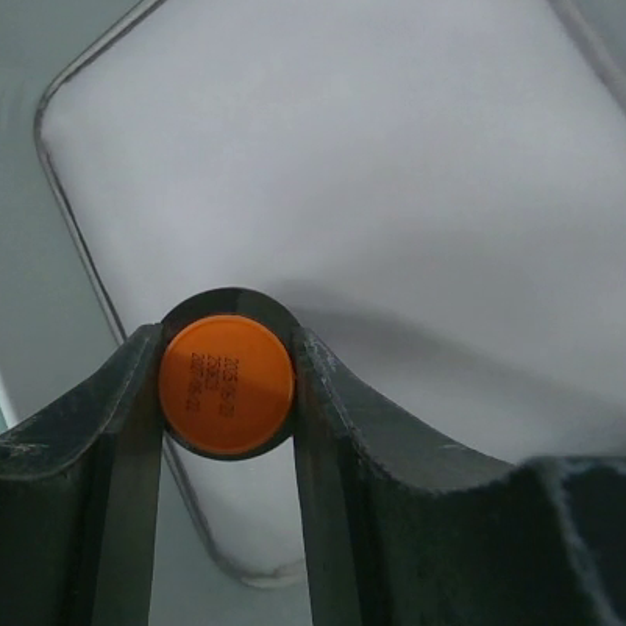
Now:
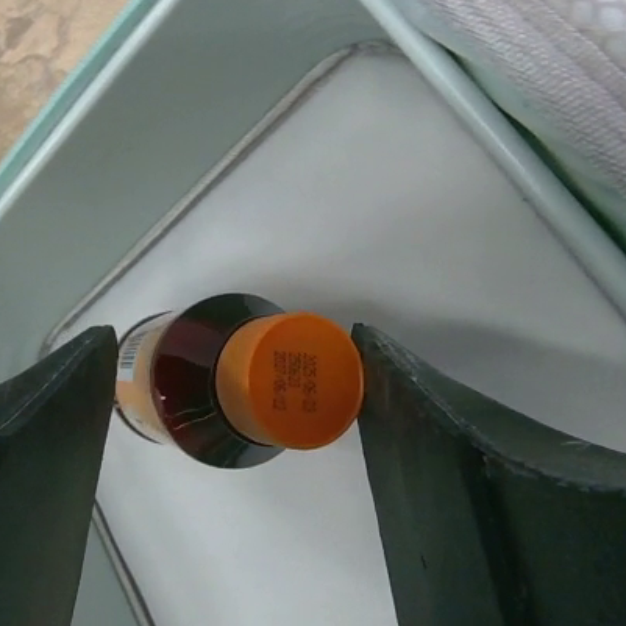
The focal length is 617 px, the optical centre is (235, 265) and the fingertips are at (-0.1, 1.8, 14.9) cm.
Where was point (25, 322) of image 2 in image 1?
[26, 61]
